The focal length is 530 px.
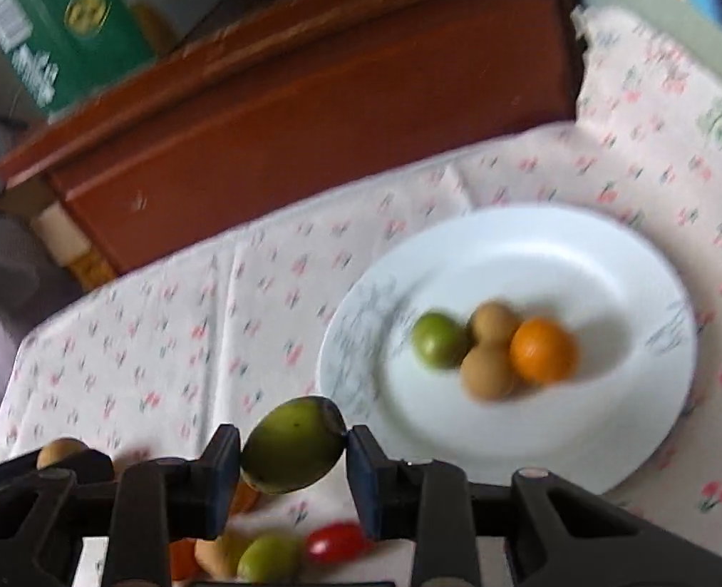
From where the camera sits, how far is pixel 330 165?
412 mm

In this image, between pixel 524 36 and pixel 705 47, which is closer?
pixel 705 47

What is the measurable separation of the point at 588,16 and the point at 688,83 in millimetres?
104

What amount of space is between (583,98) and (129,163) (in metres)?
0.36

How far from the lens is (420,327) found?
0.27 m

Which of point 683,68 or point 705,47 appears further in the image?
point 683,68

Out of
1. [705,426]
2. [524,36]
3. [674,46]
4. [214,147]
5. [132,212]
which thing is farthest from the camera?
[132,212]

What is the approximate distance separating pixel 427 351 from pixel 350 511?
88mm

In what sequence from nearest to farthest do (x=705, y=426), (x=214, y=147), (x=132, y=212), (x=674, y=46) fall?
(x=705, y=426) → (x=674, y=46) → (x=214, y=147) → (x=132, y=212)

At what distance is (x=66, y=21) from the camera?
29.1 cm

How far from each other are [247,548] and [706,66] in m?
0.34

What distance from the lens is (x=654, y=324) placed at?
0.24m

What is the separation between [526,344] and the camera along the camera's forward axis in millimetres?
238

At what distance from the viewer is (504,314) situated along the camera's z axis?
0.26m

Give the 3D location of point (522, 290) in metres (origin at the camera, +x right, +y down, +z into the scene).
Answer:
(0.094, -0.002, 0.298)

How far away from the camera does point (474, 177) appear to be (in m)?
0.39

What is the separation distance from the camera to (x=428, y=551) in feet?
0.22

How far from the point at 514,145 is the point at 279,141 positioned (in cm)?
18.2

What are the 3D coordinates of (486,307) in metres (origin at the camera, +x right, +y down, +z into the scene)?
(0.065, 0.007, 0.268)

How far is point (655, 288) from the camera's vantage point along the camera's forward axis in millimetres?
253

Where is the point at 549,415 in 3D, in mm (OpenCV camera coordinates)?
(92, 57, 239)

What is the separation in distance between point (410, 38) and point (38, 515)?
14.26 inches

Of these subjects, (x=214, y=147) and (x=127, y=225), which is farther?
(x=127, y=225)
